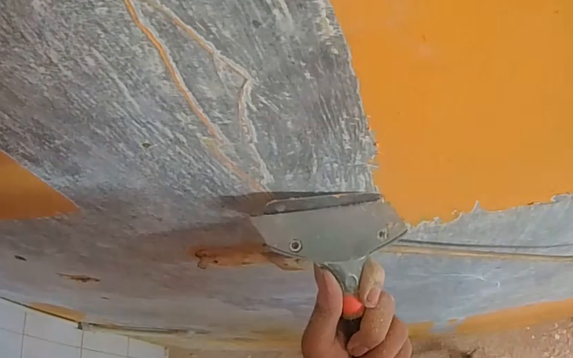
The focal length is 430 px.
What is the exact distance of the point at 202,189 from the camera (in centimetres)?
28.7

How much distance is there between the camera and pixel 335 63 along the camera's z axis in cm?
17.4

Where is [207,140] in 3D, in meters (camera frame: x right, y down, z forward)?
(-0.043, -0.020, 0.229)

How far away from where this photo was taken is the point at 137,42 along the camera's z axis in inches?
6.23

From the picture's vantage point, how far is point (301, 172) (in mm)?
265

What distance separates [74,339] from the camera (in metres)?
1.39

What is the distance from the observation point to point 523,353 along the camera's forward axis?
1571 millimetres

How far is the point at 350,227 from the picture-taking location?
291 millimetres

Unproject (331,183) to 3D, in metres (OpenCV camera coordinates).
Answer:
(0.029, 0.003, 0.280)

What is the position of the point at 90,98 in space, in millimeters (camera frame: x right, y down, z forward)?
(-97, -37, 191)

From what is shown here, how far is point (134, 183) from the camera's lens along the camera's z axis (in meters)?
0.28

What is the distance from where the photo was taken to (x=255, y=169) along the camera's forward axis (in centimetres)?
26.1
